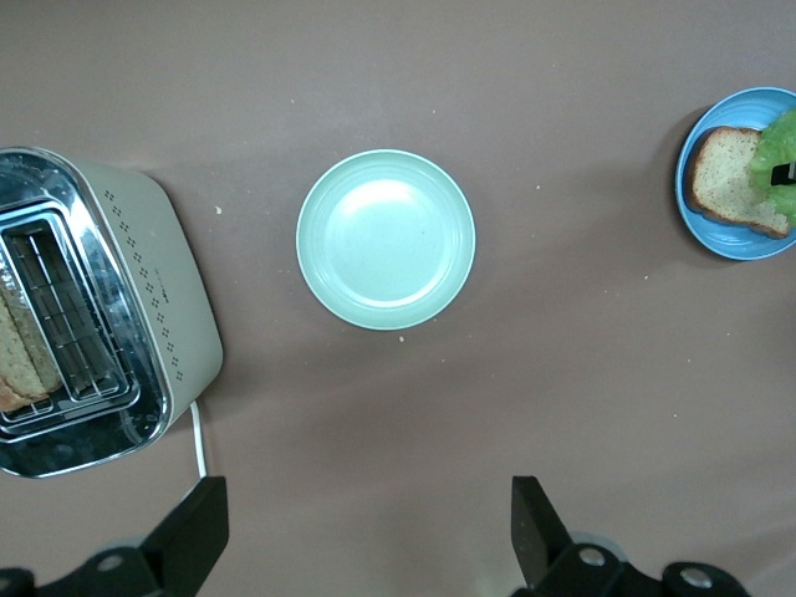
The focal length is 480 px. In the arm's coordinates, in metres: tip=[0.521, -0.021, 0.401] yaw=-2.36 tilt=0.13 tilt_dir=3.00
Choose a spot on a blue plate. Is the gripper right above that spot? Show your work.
Blue plate: at (386, 233)
Spot straight below the gripper: (366, 293)
Gap right in the image ≈ 0.024 m
Gap up in the image ≈ 0.067 m
Image right, in the arm's axes = (cos(yaw), sin(yaw)) = (cos(-2.36), sin(-2.36)) = (-0.710, -0.704)
Image up, in the arm's axes = (-sin(yaw), cos(yaw)) = (0.704, -0.710)
Move = gap right × image right + gap up × image up = 0.024 × (-0.710, -0.704) + 0.067 × (0.704, -0.710) = (0.030, -0.064) m
New position = tip + move = (0.521, -0.021) + (0.030, -0.064) = (0.551, -0.085) m
Length of the move = √(0.030² + (-0.064)²) = 0.071 m
Lined up (within 0.02 m)? 0.071 ≥ 0.02, so no
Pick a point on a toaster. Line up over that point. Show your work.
Toaster: at (97, 266)
Spot straight below the gripper: (366, 293)
Gap right in the image ≈ -0.200 m
Gap up in the image ≈ 0.057 m
Image right, in the arm's axes = (cos(yaw), sin(yaw)) = (cos(-2.36), sin(-2.36)) = (-0.710, -0.704)
Image up, in the arm's axes = (-sin(yaw), cos(yaw)) = (0.704, -0.710)
Move = gap right × image right + gap up × image up = -0.200 × (-0.710, -0.704) + 0.057 × (0.704, -0.710) = (0.182, 0.100) m
New position = tip + move = (0.521, -0.021) + (0.182, 0.100) = (0.703, 0.079) m
Length of the move = √(0.182² + 0.100²) = 0.208 m
Lined up to begin with (within 0.02 m)? 0.208 ≥ 0.02, so no
